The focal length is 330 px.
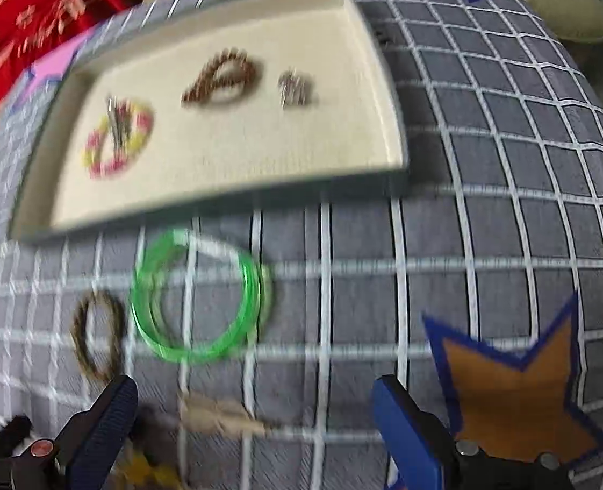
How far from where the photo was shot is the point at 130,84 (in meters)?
0.258

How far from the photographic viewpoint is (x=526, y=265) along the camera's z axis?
155mm

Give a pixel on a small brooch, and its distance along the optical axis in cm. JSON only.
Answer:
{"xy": [295, 86], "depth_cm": 20.7}

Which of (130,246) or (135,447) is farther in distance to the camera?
(130,246)

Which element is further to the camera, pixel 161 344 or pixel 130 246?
pixel 130 246

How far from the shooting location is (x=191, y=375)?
0.165 metres

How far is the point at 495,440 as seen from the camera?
0.420ft

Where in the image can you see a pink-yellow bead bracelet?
(125, 141)

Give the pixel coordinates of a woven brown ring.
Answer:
(98, 329)

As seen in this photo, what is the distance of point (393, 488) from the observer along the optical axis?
0.129 metres

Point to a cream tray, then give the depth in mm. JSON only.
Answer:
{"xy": [390, 102], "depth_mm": 165}

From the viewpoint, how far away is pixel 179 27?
0.819 ft

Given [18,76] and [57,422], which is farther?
[18,76]

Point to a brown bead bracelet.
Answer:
[223,77]

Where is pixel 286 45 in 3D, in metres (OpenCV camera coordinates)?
(-0.006, -0.163, 0.234)

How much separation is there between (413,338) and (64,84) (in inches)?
15.10

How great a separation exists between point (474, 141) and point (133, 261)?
23.3 centimetres

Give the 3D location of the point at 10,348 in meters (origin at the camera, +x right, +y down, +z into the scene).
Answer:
(-0.252, 0.082, 0.195)

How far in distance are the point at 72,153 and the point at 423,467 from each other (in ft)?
1.089

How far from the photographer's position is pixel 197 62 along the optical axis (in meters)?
0.246

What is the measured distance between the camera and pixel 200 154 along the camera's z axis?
209mm

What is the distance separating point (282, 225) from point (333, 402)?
0.098m
